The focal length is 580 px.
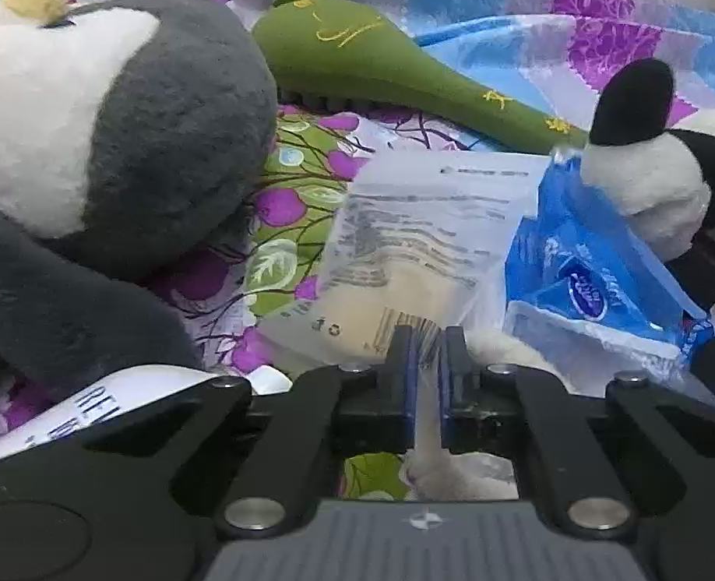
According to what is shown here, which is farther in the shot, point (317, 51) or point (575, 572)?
point (317, 51)

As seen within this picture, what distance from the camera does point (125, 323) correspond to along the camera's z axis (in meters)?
0.17

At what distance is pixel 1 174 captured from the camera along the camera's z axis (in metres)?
0.16

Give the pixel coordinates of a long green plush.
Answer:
[384, 59]

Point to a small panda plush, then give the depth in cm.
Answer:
(680, 176), 18.5 cm

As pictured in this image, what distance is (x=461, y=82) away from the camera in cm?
31.0

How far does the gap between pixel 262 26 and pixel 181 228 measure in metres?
0.21

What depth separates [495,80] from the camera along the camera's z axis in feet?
1.17

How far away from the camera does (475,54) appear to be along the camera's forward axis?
1.201 ft

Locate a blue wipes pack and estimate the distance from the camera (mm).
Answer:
(594, 293), 166 mm

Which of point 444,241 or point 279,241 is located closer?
point 444,241

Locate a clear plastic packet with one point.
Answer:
[407, 254]

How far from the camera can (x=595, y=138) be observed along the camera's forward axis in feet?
0.65

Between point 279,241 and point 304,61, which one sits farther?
point 304,61

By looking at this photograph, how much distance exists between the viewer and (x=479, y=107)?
0.984ft

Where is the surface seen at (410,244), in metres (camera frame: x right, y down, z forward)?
(0.015, -0.013, 0.166)

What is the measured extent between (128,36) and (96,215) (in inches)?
2.50

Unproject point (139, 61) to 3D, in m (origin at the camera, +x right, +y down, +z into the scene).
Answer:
(-0.075, -0.073, 0.175)

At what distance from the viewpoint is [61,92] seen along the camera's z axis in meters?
0.16

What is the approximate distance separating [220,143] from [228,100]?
0.02m
